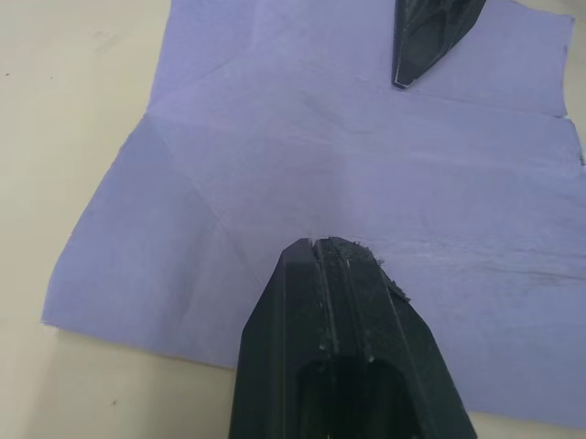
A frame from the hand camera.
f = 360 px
The camera sees the surface at <528, 412> at a depth of 3.3 inches.
The camera depth at the surface at <332, 43> is 5.2 inches.
The distance between the lens and the surface at <533, 238> is 4.0 inches.
